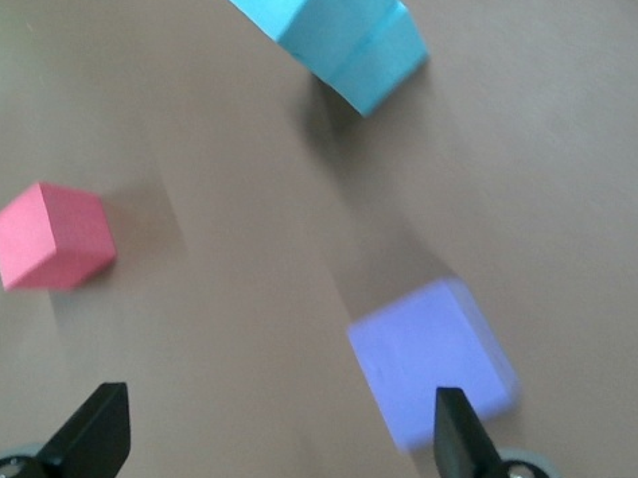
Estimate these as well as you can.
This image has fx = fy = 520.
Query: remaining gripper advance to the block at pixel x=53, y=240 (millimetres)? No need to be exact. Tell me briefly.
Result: 207 millimeters.
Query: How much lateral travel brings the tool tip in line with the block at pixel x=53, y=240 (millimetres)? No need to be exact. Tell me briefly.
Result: 176 millimeters to the left or so.
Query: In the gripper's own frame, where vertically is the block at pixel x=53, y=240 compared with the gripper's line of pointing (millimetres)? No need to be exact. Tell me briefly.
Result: 13 millimeters up in the wrist view.
